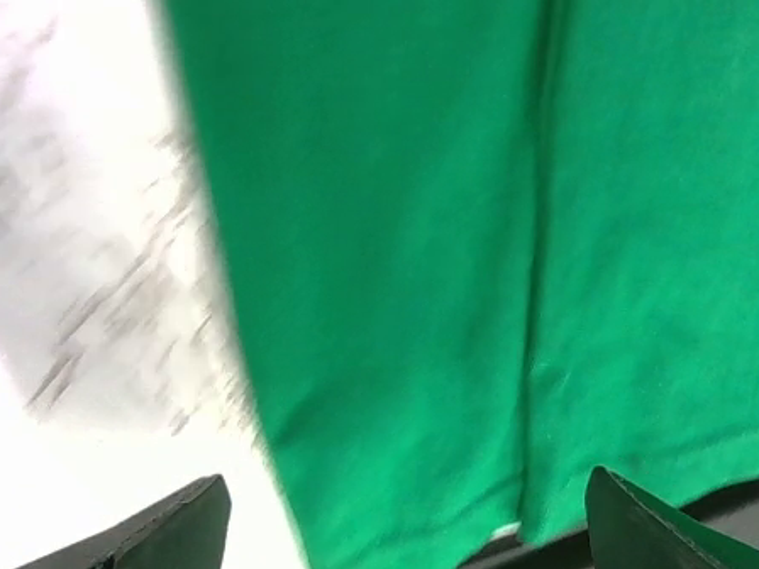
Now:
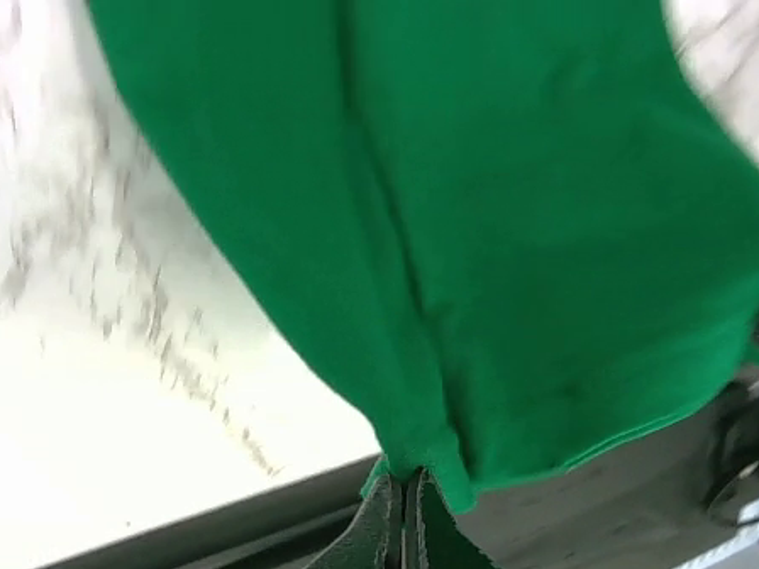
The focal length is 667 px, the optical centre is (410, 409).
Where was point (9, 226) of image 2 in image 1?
[49, 307]
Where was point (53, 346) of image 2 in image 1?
[109, 450]
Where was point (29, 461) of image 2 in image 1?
out of view
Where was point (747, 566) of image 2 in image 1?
out of view
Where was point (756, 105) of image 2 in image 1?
out of view
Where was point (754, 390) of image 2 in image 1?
out of view
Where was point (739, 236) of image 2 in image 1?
out of view
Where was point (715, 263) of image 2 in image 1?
out of view
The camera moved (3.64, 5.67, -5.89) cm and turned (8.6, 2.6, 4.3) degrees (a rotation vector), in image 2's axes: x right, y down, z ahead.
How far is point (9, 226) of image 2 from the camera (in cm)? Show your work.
Same point in image 1: (49, 307)
Lens distortion: small
Corrected for the turn = (49, 307) rotated by (-8.6, -2.6, -4.3) degrees = (9, 435)
Parallax in y = 435 - 226 = 209 px
Pixels from centre = 435 - 409 = 26 px
Depth = (focal length × move down - pixels from centre × move ahead) / parallax = (667 × 5.67 - 26 × (-5.89)) / 209 = (3781.89 - (-153.14)) / 209 = 3935.03 / 209 = 18.8 cm
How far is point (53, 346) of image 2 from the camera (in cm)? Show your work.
Same point in image 1: (109, 450)
Lens distortion: small
Corrected for the turn = (109, 450) rotated by (-8.6, -2.6, -4.3) degrees = (72, 579)
Parallax in y = 579 - 346 = 233 px
Pixels from centre = 579 - 409 = 170 px
Depth = (focal length × move down - pixels from centre × move ahead) / parallax = (667 × 5.67 - 170 × (-5.89)) / 233 = (3781.89 - (-1001.3)) / 233 = 4783.19 / 233 = 20.5 cm
